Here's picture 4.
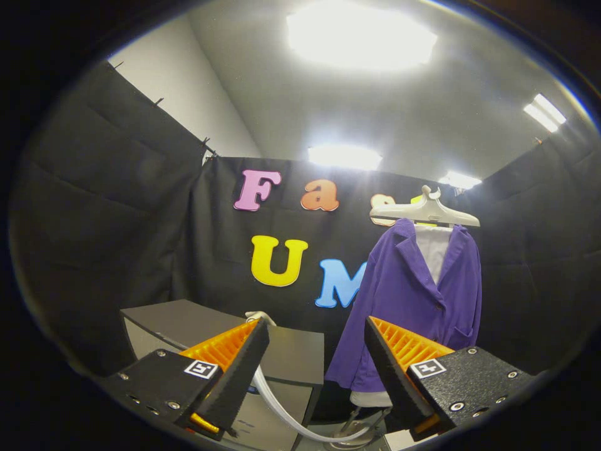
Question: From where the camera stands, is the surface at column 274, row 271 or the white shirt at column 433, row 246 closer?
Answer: white shirt at column 433, row 246

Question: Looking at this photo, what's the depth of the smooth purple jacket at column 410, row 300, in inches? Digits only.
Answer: 17.1

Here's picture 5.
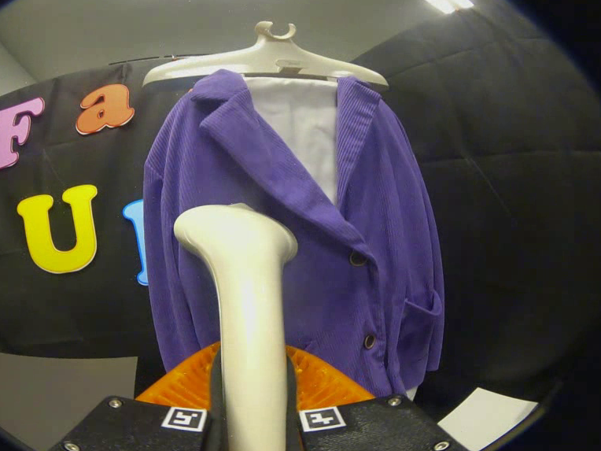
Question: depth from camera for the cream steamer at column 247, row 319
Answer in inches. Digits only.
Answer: 4.4

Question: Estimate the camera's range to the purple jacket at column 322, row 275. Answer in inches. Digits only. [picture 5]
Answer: 10.2

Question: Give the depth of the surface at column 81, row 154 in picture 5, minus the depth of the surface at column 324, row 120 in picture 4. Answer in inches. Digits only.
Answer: -64.4

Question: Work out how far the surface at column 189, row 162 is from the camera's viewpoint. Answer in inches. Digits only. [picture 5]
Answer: 8.4

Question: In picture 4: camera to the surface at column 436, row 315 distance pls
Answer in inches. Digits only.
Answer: 15.6

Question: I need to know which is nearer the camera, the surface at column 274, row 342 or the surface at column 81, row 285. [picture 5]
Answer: surface at column 274, row 342

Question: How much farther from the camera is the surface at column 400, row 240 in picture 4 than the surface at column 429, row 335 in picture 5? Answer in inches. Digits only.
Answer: 6.7

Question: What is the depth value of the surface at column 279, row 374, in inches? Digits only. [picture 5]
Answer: 3.7

